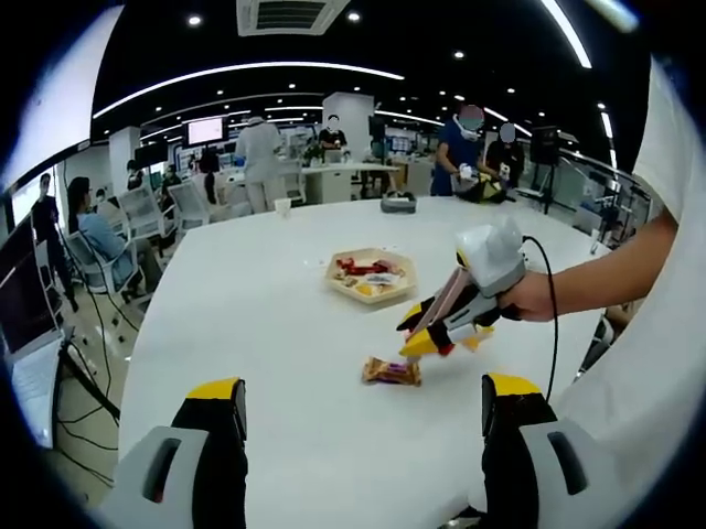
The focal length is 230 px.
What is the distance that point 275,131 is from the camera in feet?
6.136

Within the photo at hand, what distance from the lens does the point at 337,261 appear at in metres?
0.574

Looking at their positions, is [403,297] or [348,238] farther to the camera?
[348,238]

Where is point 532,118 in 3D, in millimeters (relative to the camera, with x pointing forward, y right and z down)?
(3525, 4162, -3663)

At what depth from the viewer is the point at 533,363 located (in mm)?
309

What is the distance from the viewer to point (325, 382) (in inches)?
11.99

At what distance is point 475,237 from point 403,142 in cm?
609.6

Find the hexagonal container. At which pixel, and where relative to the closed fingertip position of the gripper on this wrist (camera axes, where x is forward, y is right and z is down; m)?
[372, 274], offset (0.405, 0.032, -0.041)

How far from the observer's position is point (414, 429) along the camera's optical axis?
24.0 cm

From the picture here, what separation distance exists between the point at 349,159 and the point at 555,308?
13.413 ft

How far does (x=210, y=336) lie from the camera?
1.175 feet

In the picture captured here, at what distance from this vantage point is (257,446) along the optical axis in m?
0.206

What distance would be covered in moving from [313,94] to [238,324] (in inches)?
249.56

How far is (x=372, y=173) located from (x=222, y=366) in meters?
4.210

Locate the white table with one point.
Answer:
(254, 332)

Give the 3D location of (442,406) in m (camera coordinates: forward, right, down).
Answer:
(0.267, 0.115, 0.186)

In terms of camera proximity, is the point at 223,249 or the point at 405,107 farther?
the point at 405,107

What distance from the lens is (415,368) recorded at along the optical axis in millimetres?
313

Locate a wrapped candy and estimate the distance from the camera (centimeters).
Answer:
[392, 371], 30.2 centimeters

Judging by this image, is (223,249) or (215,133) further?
(215,133)

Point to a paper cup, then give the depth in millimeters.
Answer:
(284, 206), 908 millimeters
